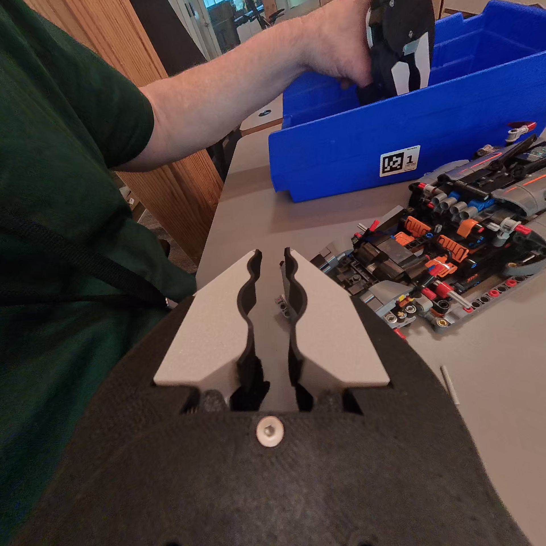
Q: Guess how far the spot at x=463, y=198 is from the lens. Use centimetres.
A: 18.1 centimetres
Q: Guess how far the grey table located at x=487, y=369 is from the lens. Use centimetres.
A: 15.6 centimetres
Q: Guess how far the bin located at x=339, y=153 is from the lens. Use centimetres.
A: 26.3 centimetres
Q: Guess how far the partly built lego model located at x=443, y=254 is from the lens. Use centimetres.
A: 17.6 centimetres
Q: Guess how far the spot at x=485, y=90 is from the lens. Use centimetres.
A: 20.4 centimetres
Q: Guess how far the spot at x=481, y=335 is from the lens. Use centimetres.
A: 16.9 centimetres
